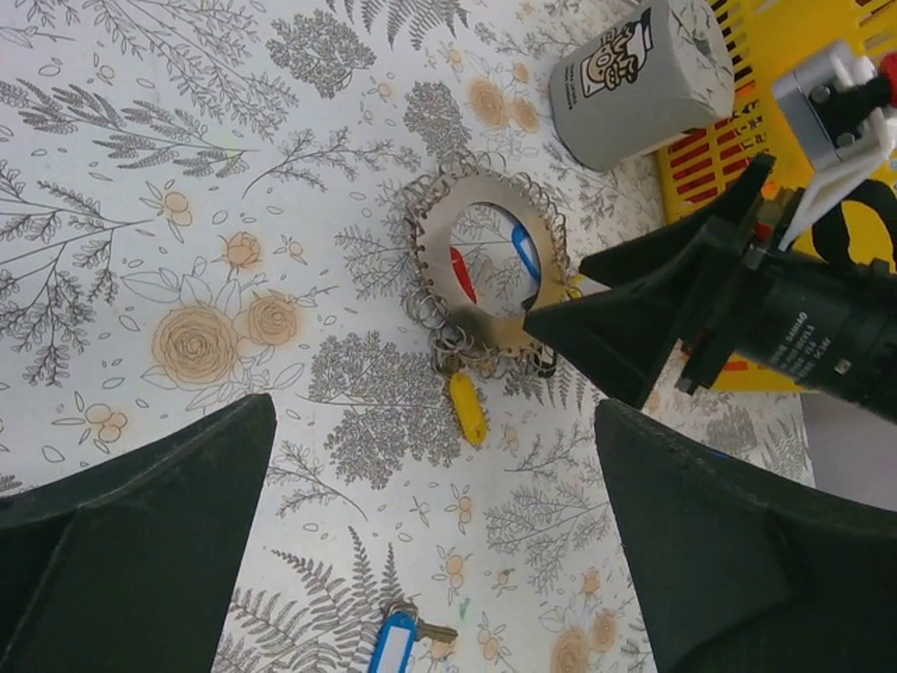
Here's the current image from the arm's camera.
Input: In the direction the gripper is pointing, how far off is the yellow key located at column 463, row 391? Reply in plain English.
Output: Approximately 12.0 centimetres.
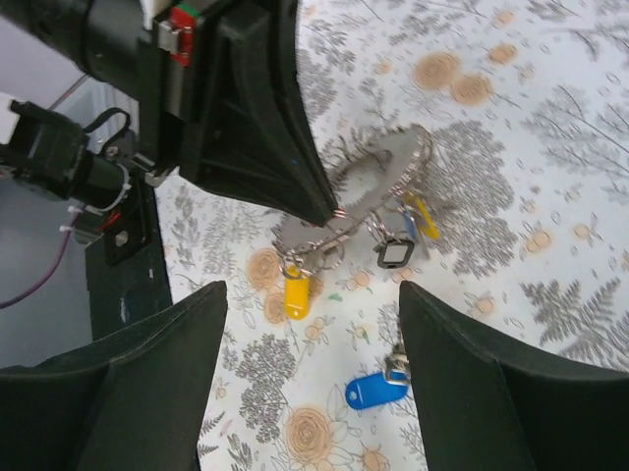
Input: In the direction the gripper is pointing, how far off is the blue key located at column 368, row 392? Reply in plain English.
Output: Approximately 1.4 centimetres.
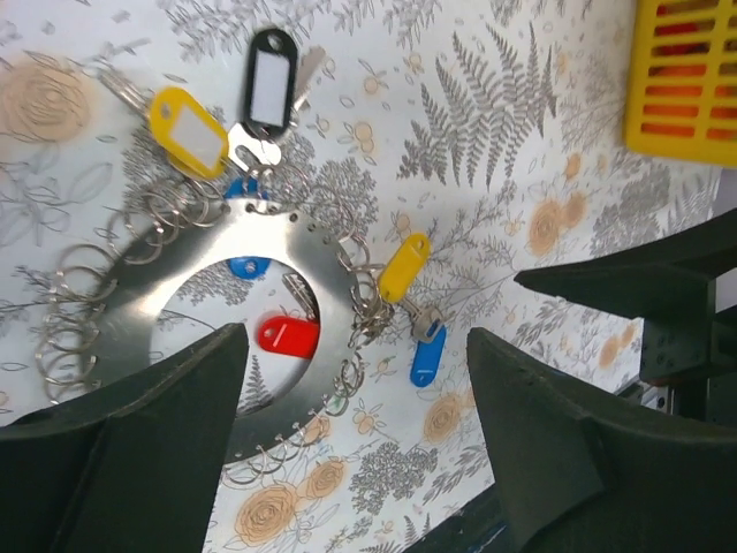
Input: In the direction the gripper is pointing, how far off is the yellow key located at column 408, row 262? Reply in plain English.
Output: Approximately 10.6 centimetres.
